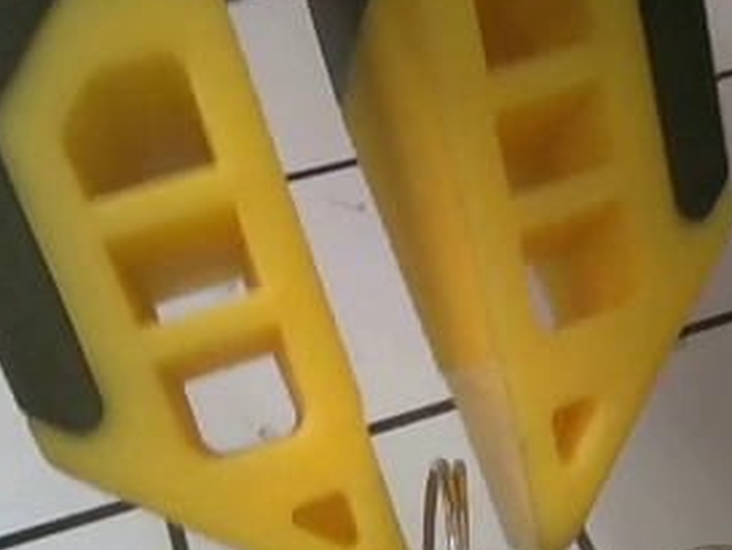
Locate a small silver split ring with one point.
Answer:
(449,503)

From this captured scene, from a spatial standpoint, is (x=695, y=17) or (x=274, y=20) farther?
(x=274, y=20)

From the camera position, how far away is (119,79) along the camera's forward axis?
0.086m

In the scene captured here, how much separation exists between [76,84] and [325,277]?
25.3 centimetres

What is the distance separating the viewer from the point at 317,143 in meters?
0.371

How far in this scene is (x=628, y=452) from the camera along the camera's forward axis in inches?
11.74

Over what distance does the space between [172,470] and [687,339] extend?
257mm

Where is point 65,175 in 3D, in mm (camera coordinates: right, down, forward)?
(-24, -8, 85)

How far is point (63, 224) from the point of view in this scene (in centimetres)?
8.6

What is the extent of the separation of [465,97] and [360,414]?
29mm

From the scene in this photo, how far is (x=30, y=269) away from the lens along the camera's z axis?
3.38 inches

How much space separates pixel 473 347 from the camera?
10.4cm

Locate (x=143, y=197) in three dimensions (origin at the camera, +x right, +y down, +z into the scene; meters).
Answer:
(-0.018, -0.006, 0.086)

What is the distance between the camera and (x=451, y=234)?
99mm

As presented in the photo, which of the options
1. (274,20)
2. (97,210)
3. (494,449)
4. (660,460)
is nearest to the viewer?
(97,210)

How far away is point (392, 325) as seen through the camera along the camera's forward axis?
0.325 m

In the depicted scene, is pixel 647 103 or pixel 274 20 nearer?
pixel 647 103
